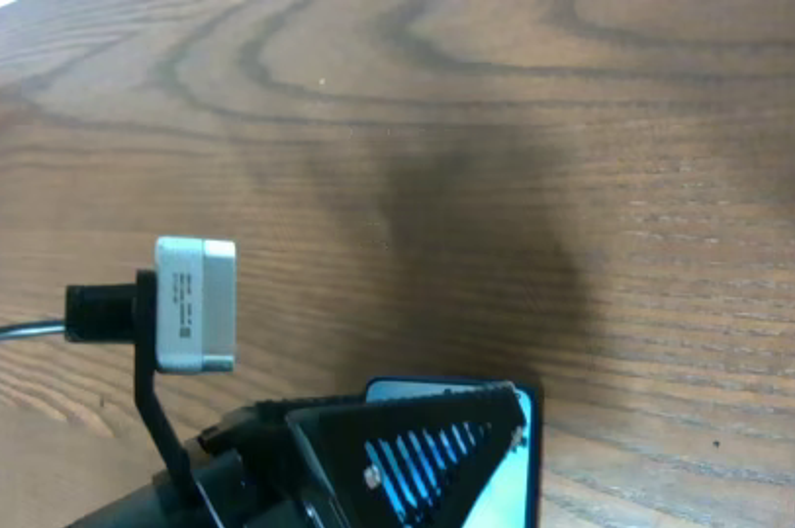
The white adapter at (196, 263) has a depth from the camera of 198 millimeters.
The true length of the white adapter at (196, 263), not its pixel size, is 42 millimeters.
The white adapter at (196, 263) has a width of 22 millimeters.
